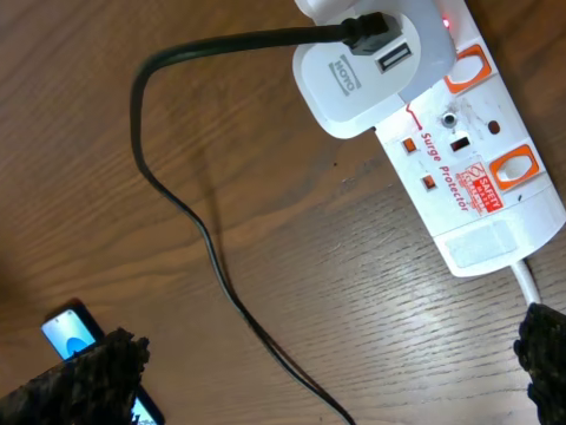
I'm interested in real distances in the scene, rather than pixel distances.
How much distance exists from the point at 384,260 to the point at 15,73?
33.1 centimetres

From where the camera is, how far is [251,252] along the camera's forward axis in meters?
0.293

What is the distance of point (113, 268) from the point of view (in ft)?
1.186

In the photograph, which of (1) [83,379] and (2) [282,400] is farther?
(2) [282,400]

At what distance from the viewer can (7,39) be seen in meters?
0.320

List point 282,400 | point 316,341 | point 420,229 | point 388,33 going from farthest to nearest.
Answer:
point 282,400, point 316,341, point 420,229, point 388,33

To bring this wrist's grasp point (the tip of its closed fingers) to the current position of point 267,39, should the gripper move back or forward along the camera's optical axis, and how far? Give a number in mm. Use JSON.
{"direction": "forward", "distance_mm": 21}

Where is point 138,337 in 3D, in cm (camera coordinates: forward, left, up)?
(38.1, 13.9, -12.0)

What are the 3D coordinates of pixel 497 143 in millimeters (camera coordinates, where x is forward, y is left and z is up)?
(181, -107, 34)

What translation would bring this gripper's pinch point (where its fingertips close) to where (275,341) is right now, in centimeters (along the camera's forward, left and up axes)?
(21.9, 1.3, -7.1)

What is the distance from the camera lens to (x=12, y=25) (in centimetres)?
31.3

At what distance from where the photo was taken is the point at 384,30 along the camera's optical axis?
134 millimetres

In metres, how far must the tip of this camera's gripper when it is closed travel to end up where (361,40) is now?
0.103

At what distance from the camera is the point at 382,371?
281mm

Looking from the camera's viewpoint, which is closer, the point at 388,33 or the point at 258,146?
the point at 388,33

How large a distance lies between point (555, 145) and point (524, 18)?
0.067 meters

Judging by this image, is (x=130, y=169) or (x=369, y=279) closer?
(x=369, y=279)

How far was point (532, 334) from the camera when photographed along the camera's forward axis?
0.083 metres

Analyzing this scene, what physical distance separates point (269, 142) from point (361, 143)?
0.062 meters

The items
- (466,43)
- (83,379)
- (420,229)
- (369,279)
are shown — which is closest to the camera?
(83,379)

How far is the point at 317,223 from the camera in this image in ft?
0.862

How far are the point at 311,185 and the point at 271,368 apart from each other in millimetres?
168

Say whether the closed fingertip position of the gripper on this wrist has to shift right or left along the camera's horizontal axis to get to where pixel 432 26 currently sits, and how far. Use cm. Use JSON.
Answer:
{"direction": "right", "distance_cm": 5.2}

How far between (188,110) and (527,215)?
0.223m

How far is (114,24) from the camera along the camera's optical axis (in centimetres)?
27.5

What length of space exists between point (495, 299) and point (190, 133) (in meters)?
0.234

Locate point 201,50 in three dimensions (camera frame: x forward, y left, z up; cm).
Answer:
(11.8, 2.5, 4.9)
